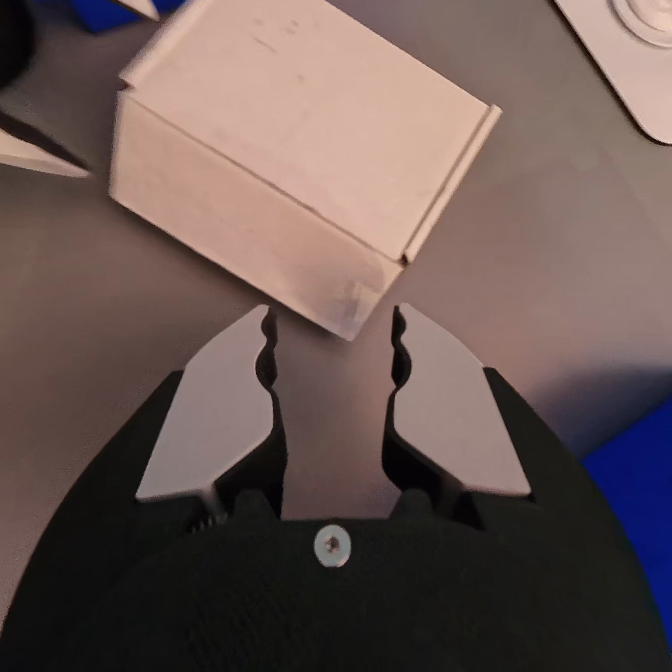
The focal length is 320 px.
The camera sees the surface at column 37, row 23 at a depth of 7 inches.
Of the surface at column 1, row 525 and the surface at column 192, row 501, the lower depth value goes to the surface at column 192, row 501.
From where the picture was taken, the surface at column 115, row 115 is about 7 inches away.
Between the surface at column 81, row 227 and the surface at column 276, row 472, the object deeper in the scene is the surface at column 81, row 227.
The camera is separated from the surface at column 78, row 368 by 7 inches.
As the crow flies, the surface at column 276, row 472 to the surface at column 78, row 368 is 6 inches.
